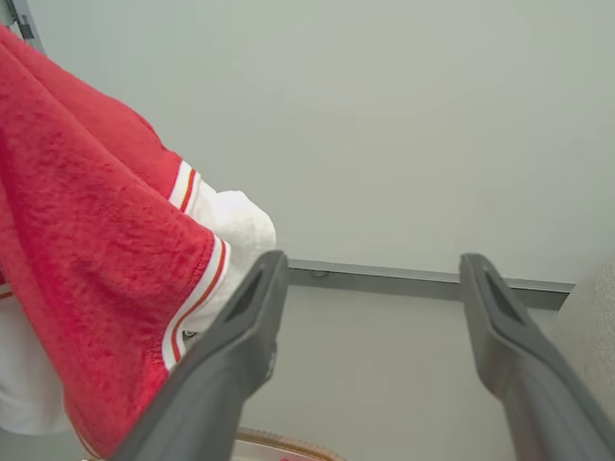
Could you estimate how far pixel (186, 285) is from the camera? 0.202 m
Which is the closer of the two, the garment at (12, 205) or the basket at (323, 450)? the garment
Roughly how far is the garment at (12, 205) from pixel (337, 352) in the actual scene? 0.596 m
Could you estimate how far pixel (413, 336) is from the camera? 0.718 m
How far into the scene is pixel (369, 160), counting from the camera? 0.659 m
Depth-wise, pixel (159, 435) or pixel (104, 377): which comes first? pixel (159, 435)
